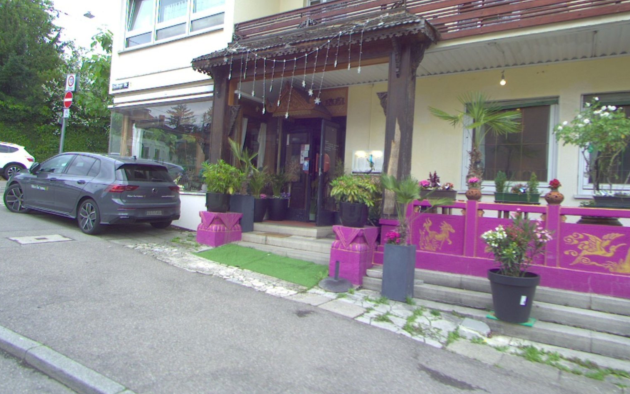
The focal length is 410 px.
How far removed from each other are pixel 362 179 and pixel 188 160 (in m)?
21.3

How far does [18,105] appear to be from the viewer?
20.1 m

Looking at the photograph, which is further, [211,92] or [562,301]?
[211,92]

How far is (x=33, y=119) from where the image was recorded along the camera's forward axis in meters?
20.5

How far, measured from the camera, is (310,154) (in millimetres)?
10974

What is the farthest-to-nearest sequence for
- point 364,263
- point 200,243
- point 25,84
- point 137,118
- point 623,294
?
point 25,84, point 137,118, point 200,243, point 364,263, point 623,294

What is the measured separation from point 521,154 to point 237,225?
24.3 ft

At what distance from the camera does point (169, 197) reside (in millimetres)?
8362

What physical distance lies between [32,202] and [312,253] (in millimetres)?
5964

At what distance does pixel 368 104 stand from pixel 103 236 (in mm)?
5750

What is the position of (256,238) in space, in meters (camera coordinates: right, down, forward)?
(-1.13, 0.77, 8.05)

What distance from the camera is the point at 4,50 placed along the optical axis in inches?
747

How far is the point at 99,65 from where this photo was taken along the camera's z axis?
44.5 feet

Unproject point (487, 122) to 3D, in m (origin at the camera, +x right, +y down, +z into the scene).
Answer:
(2.47, -1.03, 5.79)

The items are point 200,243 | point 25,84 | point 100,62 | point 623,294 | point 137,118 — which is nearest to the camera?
point 623,294

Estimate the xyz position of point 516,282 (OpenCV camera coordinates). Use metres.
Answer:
(2.23, 0.91, 4.50)

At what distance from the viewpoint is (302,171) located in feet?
34.1

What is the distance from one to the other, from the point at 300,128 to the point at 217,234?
3.35 metres

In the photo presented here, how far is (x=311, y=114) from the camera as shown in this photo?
850 cm

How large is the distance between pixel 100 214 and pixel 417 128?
6.12 metres

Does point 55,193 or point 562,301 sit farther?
point 55,193

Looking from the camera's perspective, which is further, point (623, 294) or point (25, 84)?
point (25, 84)

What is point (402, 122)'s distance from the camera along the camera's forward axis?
20.6 feet
